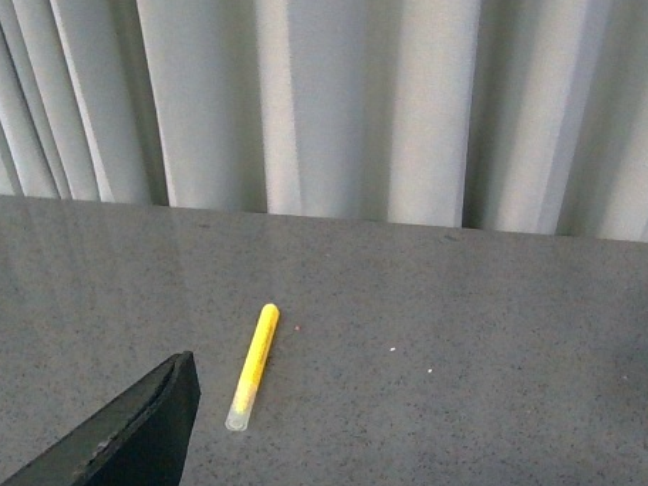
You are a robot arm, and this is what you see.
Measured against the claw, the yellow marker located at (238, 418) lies left.
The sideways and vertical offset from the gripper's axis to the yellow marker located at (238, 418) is 10 centimeters left and 24 centimeters down.
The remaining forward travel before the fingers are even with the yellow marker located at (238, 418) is 22 centimeters.
